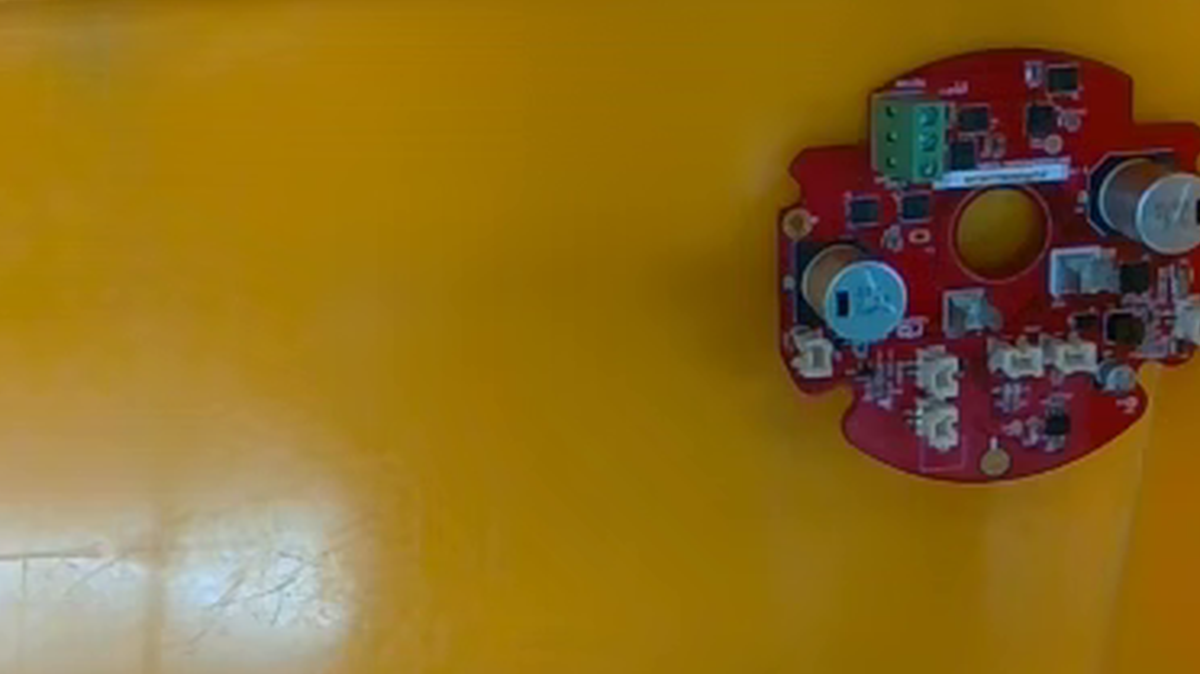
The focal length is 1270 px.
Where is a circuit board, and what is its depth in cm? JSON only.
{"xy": [888, 272], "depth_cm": 23.9}
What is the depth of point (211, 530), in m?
0.280
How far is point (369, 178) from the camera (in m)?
0.253
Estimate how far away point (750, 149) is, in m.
0.255
